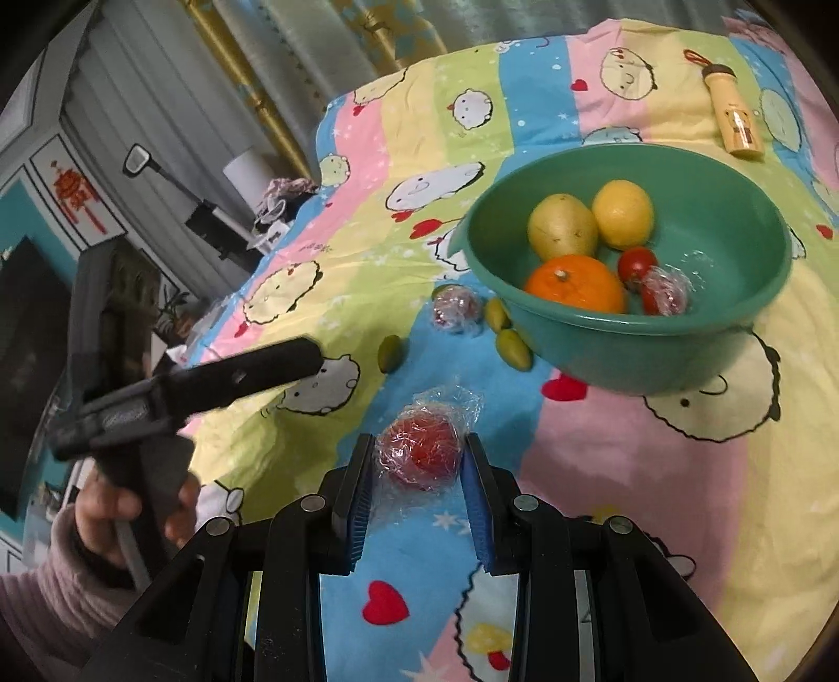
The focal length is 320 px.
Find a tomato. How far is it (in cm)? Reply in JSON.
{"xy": [636, 265], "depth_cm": 17.0}
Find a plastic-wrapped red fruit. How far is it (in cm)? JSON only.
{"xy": [422, 451], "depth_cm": 10.1}
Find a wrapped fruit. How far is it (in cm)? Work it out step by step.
Pixel: (456, 310)
Endpoints: (432, 308), (483, 308)
Size in the image = 483 - 432 = 51 px
Real size ~ 3.7 cm
Depth = focal length * real size / size in the image = 320 * 3.7 / 51 = 23.2 cm
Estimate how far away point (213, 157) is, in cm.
106.4
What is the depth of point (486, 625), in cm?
10.8
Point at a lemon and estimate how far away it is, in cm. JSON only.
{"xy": [624, 213], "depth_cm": 18.3}
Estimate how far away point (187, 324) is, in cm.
193.4
